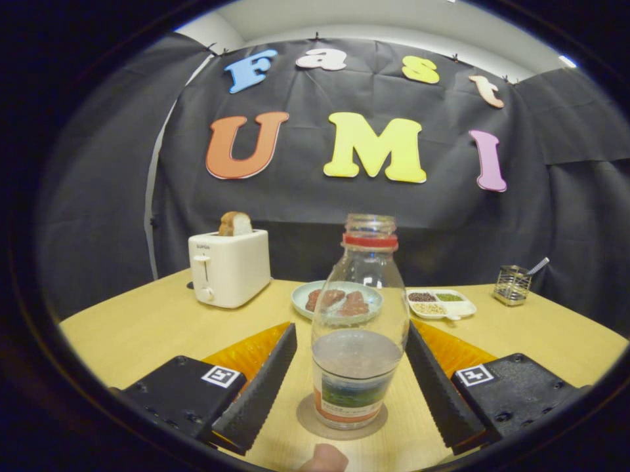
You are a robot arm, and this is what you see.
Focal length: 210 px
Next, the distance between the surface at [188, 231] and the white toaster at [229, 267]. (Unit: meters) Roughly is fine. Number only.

0.45

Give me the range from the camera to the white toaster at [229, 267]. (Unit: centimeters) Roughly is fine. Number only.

39

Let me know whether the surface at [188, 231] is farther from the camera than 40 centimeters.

yep

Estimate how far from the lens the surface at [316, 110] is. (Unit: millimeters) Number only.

655

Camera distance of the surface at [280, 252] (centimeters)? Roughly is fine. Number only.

66

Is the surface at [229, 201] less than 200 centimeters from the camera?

yep

